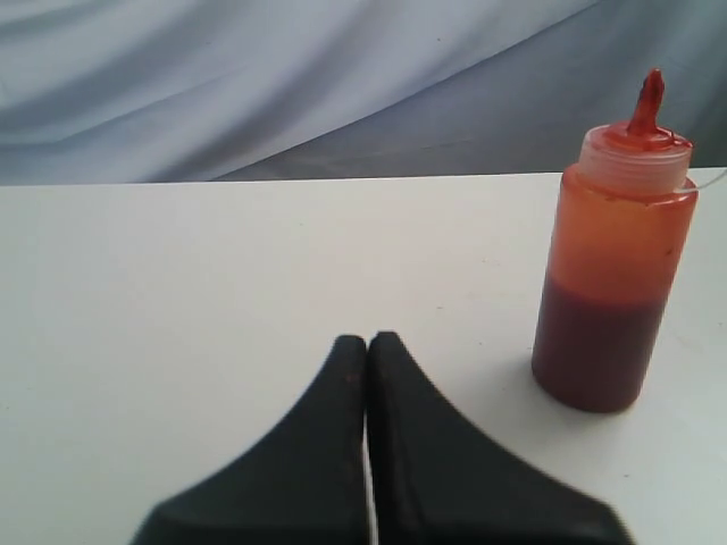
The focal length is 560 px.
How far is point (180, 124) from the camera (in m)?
1.101
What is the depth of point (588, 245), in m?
0.314
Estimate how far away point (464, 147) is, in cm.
116.3
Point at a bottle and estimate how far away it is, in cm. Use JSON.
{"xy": [625, 203], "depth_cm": 29.3}
